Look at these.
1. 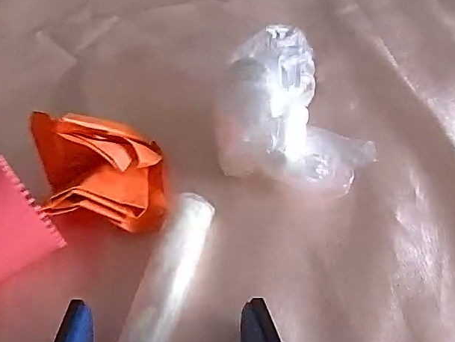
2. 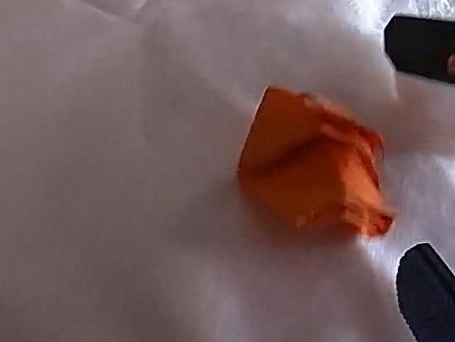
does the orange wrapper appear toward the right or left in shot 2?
right
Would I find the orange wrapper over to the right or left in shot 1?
left
